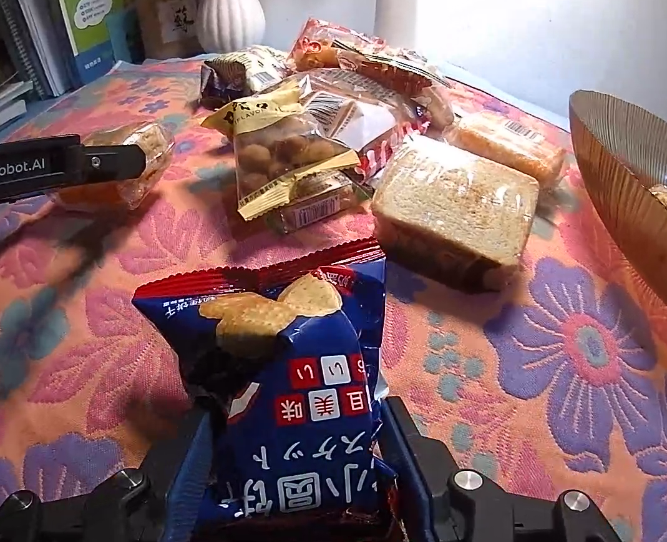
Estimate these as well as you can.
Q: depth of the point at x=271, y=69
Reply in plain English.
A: The camera is 304 millimetres from the point at x=271, y=69.
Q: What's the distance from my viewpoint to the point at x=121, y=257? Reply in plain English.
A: Approximately 189 millimetres.
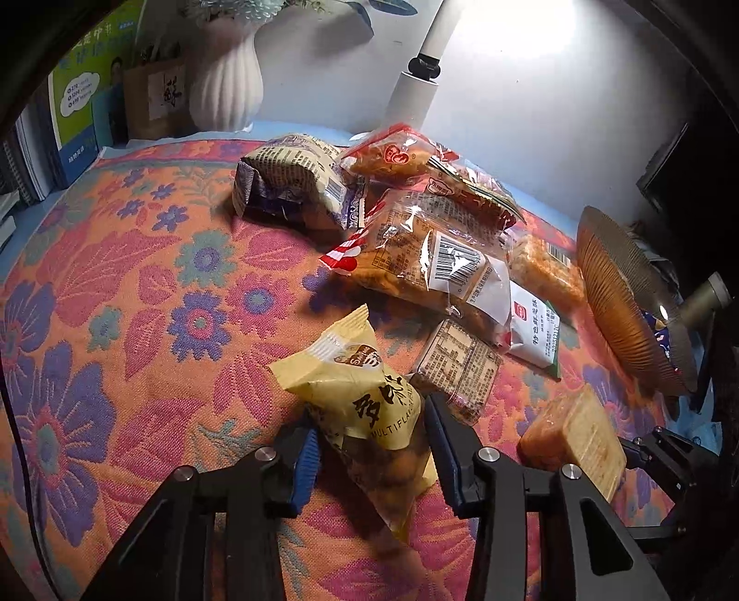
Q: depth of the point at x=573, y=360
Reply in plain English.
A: The camera is 203 millimetres from the point at x=573, y=360.
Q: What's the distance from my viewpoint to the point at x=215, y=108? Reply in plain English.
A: Approximately 212 millimetres.
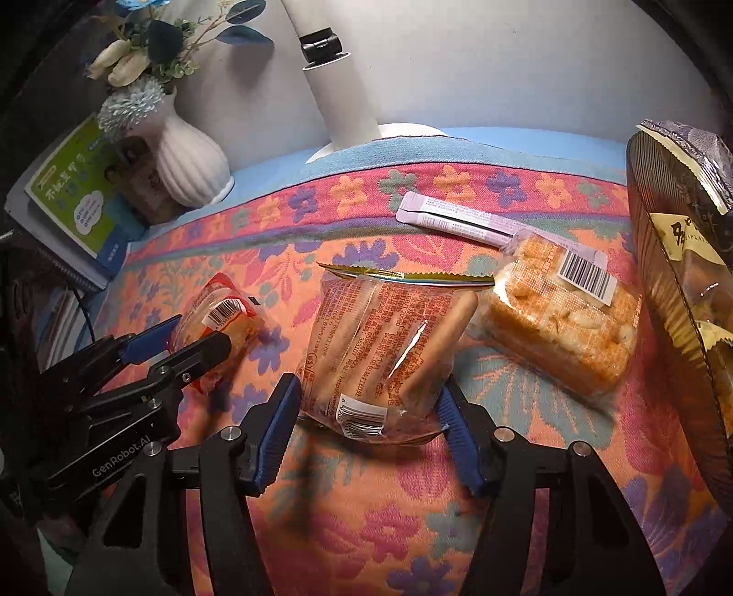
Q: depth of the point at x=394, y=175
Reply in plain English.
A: The camera is 181 millimetres from the point at x=394, y=175.
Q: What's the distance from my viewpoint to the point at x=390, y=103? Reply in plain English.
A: Approximately 251 millimetres.
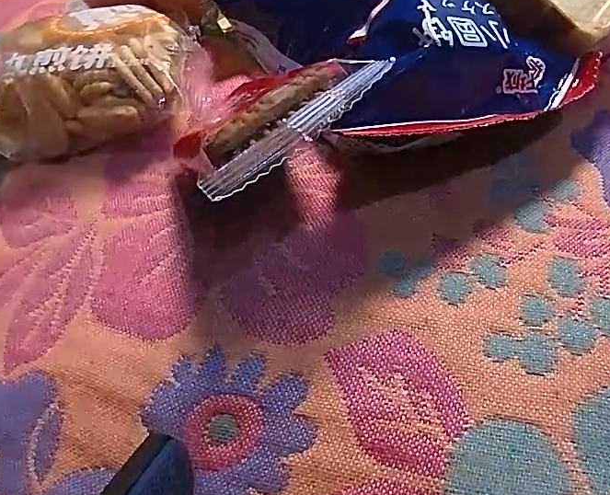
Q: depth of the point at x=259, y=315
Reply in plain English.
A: The camera is 138 millimetres from the point at x=259, y=315.
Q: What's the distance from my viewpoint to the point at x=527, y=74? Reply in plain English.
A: Approximately 147 millimetres.
